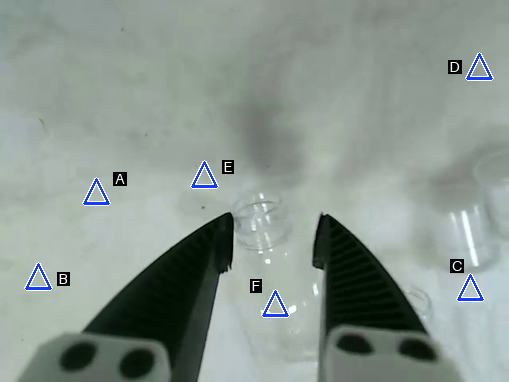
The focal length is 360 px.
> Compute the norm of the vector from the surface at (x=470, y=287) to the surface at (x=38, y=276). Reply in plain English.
Roughly 20 cm in a straight line.
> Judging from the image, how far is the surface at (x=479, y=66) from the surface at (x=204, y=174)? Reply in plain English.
Close to 10 cm.
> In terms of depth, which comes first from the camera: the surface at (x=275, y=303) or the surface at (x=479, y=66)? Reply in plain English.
The surface at (x=479, y=66) is nearer the lens.
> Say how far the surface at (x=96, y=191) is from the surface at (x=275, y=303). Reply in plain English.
Around 9 cm, point to point.
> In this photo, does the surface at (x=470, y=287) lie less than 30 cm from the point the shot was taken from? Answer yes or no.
yes
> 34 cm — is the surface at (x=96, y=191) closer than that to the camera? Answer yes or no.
yes
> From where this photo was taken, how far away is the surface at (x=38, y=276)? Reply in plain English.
18 cm, roughly.
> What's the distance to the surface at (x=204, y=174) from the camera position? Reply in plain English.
About 14 cm from the camera.
